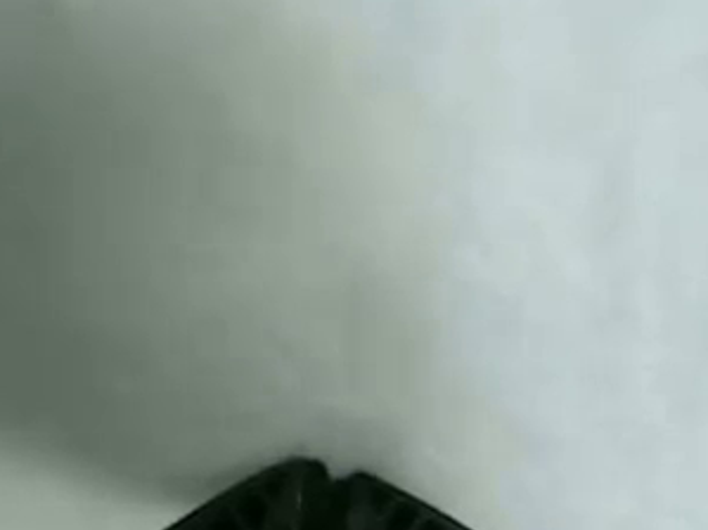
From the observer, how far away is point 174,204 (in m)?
0.13

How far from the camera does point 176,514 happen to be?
150 millimetres

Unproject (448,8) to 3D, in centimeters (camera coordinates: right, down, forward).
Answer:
(1.0, -2.8, 12.0)

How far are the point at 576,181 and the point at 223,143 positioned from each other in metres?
0.04

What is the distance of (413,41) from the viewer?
122 millimetres

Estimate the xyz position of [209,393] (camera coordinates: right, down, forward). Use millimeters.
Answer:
(-19, 17, 142)

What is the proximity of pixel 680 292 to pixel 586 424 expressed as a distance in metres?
0.02

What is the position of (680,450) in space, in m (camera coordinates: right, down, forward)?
(0.045, 0.025, 0.146)

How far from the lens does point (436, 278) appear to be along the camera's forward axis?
0.14 metres

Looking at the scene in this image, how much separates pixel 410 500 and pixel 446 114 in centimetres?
4.6

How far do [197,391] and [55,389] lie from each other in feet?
0.06

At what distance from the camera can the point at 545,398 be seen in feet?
0.47

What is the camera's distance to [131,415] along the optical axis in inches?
5.61

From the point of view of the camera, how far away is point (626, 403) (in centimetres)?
14.4

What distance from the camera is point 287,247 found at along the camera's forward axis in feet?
0.44

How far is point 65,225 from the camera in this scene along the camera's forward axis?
0.13 meters
